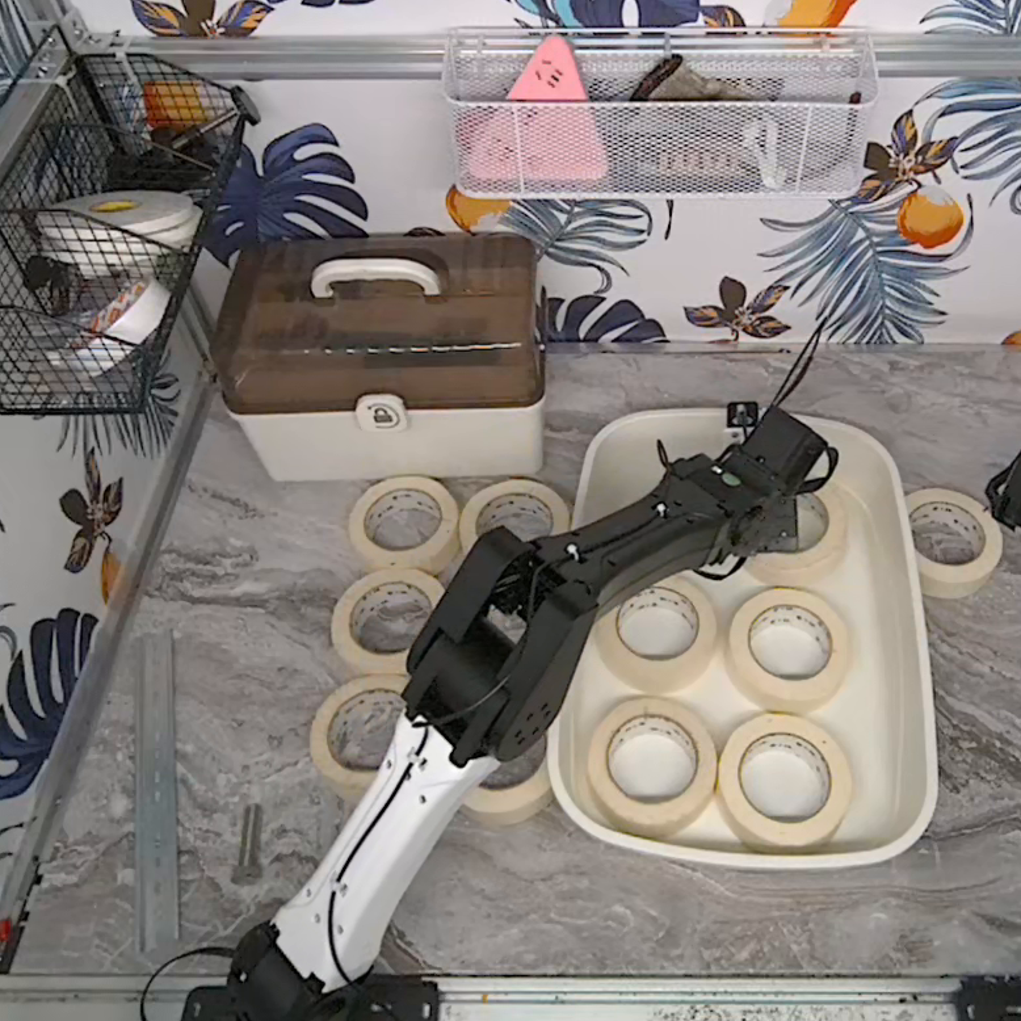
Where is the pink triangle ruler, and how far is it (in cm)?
(543, 133), 88.5 cm
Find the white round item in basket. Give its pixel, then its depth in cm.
(112, 231), 80.6 cm
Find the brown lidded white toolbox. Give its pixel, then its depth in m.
(356, 360), 0.984 m
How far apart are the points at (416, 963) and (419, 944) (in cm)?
1.5
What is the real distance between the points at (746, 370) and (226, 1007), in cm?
83.9
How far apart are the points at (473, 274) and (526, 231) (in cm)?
16.0
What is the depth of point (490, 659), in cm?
63.0
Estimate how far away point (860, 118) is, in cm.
96.2
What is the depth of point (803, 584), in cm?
100.7
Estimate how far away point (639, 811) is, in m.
0.836
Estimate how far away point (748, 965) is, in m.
0.795
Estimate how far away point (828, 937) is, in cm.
81.3
